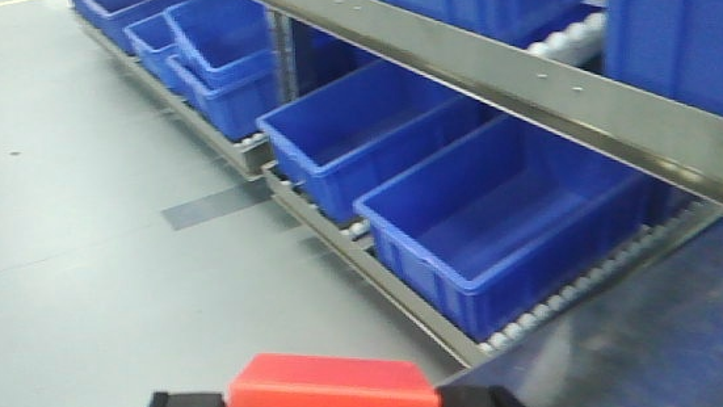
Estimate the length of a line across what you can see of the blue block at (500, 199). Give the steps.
Real size ≈ 35.4 cm
Endpoints: (460, 140), (560, 287)
Size in pixels = √((560 − 460)² + (287 − 140)²) = 178 px
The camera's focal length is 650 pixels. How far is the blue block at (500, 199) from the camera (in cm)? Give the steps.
Distance from the camera = focal length × real size ÷ size in pixels = 650 × 35.4 ÷ 178 = 129.3 cm
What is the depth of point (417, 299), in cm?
125.2
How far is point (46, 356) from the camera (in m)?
1.494
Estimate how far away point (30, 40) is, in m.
3.184
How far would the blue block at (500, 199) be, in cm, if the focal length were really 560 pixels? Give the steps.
Distance from the camera = focal length × real size ÷ size in pixels = 560 × 35.4 ÷ 178 = 111.4 cm
